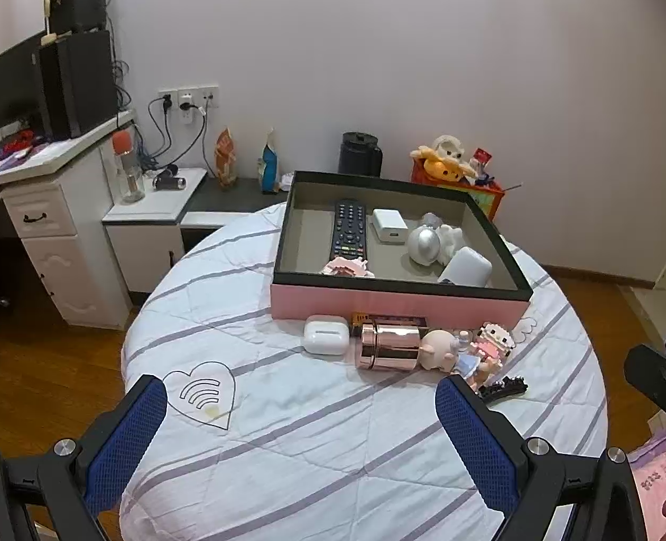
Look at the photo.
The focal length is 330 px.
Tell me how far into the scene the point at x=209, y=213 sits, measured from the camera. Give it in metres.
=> 1.029 metres
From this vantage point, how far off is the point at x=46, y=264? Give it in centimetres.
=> 81.3 centimetres
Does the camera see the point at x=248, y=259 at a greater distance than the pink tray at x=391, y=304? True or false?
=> true
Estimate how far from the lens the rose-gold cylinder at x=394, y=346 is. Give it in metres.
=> 0.269 metres
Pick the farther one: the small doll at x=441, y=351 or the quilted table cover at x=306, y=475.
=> the small doll
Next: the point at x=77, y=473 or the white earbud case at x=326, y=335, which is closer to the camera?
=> the point at x=77, y=473
